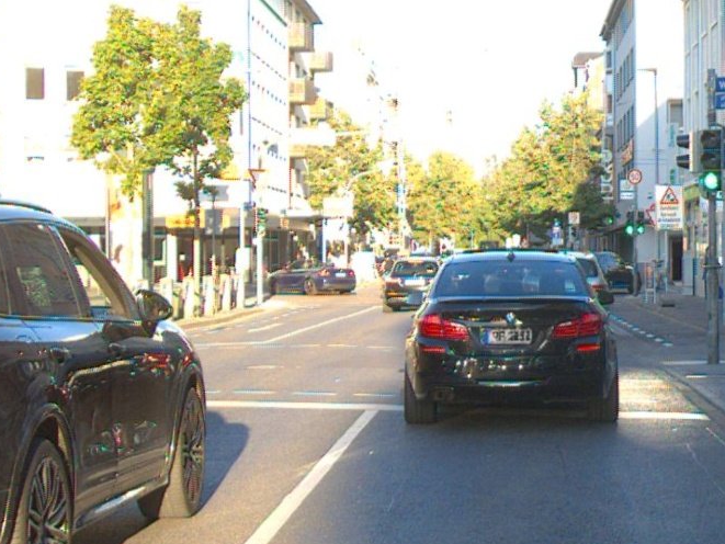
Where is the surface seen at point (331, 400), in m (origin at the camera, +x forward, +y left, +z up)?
(18.05, 0.30, -1.24)

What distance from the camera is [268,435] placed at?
1485 cm

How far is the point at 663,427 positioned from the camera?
14.8 metres

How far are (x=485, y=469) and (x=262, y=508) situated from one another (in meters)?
2.20

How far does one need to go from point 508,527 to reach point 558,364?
15.4 ft

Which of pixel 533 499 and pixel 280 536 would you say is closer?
pixel 280 536

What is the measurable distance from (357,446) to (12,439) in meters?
7.15

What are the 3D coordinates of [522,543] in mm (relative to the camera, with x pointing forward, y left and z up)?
(9237, -835, -1353)

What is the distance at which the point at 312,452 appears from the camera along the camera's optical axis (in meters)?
13.6

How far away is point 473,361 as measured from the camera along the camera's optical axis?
14.5m

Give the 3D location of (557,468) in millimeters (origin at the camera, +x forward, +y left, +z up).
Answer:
(12312, -1360, -1313)

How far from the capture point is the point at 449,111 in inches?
2497

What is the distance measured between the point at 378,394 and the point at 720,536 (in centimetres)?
952

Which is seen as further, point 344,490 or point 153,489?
point 344,490

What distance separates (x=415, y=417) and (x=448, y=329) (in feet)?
3.44

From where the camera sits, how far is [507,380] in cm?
1447

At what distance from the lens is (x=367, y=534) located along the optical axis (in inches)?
381

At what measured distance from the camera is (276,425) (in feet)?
51.7

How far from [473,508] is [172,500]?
5.90 ft

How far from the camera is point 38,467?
23.6 feet
